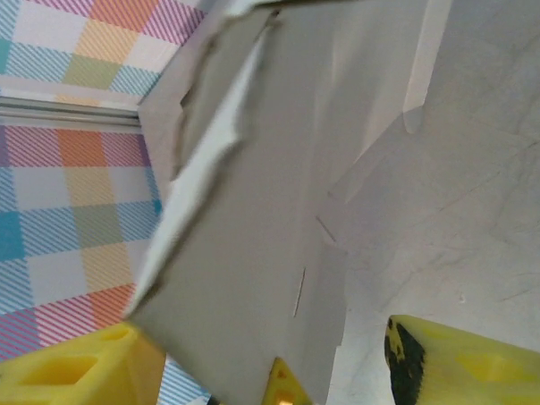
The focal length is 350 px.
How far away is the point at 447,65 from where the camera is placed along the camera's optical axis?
0.343m

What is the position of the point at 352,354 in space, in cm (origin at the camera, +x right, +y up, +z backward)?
(10.5, -19.4, -44.6)

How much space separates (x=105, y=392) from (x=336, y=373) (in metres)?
0.462

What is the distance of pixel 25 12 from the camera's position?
509 mm

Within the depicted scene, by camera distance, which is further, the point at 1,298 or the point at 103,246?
the point at 103,246

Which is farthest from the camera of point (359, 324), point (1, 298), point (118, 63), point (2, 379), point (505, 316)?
point (118, 63)

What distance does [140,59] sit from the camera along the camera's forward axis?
67.2 centimetres

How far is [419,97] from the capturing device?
36.3 cm

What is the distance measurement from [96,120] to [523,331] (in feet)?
2.706

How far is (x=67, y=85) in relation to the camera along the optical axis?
2.217ft

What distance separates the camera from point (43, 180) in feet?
2.209

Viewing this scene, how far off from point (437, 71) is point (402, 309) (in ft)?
0.843

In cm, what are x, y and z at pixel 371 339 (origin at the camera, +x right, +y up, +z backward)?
(12.3, -16.6, -42.6)

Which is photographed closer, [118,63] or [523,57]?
[523,57]

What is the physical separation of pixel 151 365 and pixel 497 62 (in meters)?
0.367

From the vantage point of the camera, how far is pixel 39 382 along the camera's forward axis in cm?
6.6

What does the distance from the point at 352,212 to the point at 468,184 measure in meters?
0.133

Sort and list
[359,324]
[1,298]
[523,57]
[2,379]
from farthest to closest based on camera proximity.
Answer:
[1,298] → [359,324] → [523,57] → [2,379]

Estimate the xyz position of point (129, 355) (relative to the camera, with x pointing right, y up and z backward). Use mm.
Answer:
(-29, -32, -72)

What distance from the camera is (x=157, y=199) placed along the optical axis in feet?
2.701

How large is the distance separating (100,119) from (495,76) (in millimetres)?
750

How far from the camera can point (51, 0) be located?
0.503m
